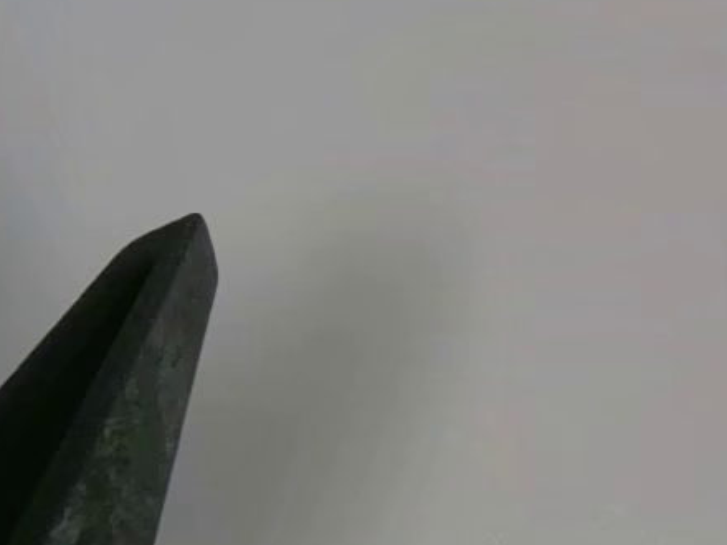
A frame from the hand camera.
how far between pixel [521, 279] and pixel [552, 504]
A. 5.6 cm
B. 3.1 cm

A

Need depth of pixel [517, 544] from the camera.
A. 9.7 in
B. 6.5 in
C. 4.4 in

A

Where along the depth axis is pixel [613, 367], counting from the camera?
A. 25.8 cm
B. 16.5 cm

A

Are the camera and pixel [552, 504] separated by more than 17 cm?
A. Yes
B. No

A

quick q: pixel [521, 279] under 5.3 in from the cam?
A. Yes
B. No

B

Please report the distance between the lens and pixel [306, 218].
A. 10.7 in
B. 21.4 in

A

